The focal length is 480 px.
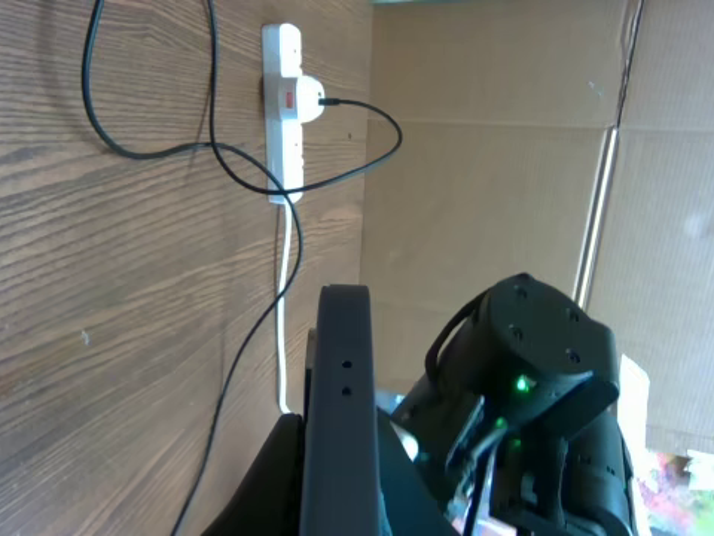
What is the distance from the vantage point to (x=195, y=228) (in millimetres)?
458

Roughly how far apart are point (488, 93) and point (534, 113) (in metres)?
0.090

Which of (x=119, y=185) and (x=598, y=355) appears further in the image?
(x=119, y=185)

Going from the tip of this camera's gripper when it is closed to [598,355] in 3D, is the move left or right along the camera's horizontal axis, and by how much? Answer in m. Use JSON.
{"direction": "right", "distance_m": 0.118}

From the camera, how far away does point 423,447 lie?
0.169m

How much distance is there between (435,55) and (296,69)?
0.435m

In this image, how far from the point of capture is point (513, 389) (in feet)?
0.737

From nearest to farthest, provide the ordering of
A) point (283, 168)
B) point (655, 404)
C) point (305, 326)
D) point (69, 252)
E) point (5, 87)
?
point (5, 87) → point (69, 252) → point (283, 168) → point (305, 326) → point (655, 404)

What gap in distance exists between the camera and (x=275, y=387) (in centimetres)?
68.7

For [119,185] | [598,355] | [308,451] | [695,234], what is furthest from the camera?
[695,234]

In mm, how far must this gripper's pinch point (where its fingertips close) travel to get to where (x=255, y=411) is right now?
573

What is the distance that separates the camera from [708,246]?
2.824 feet

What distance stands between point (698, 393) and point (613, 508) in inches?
32.97

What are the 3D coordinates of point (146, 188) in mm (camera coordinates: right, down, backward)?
(-174, -65, -385)

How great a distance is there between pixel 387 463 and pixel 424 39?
96.3 cm

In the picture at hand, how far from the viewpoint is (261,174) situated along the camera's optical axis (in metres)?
0.572

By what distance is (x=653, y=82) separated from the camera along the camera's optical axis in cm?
82.8

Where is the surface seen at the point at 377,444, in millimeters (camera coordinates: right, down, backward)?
(3, 28, -76)

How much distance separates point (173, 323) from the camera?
442 mm

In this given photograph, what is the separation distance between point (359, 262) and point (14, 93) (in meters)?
0.795

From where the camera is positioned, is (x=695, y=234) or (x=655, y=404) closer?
(x=695, y=234)

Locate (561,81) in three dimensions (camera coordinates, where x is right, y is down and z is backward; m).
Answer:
(0.352, -0.324, -0.865)

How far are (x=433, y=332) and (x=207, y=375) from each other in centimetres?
61.8

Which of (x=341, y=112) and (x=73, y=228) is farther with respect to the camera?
(x=341, y=112)

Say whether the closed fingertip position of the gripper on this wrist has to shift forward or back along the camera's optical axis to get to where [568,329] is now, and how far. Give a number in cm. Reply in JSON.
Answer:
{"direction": "forward", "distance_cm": 13.9}

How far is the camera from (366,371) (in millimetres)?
88

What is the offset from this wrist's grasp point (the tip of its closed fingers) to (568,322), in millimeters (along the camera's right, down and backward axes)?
(108, -8, -143)
